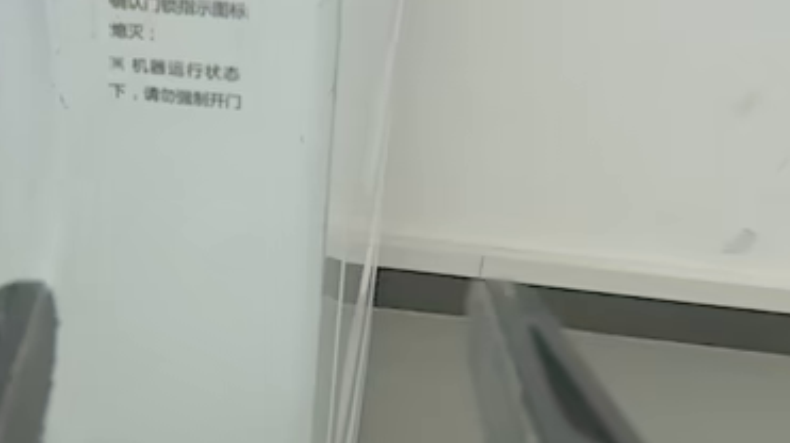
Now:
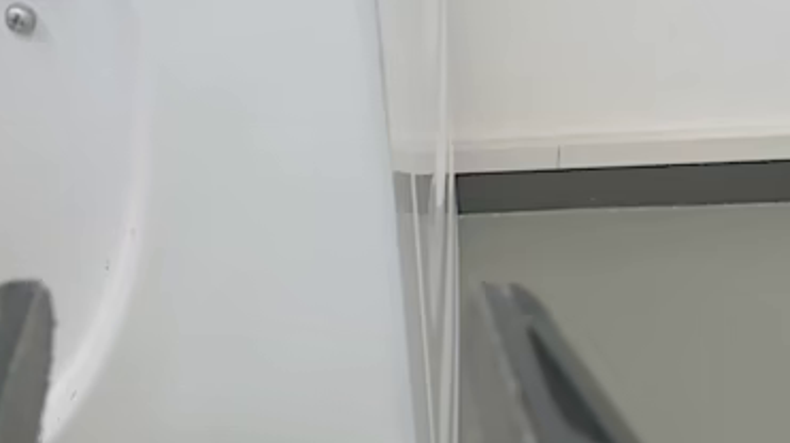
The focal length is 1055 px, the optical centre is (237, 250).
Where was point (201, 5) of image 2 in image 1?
[134, 131]
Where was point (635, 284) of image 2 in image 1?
hidden
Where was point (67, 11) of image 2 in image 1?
out of view
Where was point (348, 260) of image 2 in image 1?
[255, 421]
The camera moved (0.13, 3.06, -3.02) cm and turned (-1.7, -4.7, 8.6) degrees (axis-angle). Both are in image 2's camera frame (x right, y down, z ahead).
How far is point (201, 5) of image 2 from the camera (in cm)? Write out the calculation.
Match in image 1: (134, 131)
Lens distortion: small
With the camera's turn undone = (134, 131) rotated by (1.7, 4.7, -8.6) degrees = (201, 110)
Shift in y = 110 - 5 = 105 px
Pixels from centre = 110 - 250 = -140 px
Depth = (focal length * move down - pixels from centre * move ahead) / shift = (1055 * 3.06 - (-140) * (-3.02)) / 105 = (3228.3 - 422.8) / 105 = 2805.5 / 105 = 26.7 cm
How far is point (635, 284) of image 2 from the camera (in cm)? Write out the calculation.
Match in image 1: hidden, so can't triangulate
Estimated depth ~ 86.6 cm
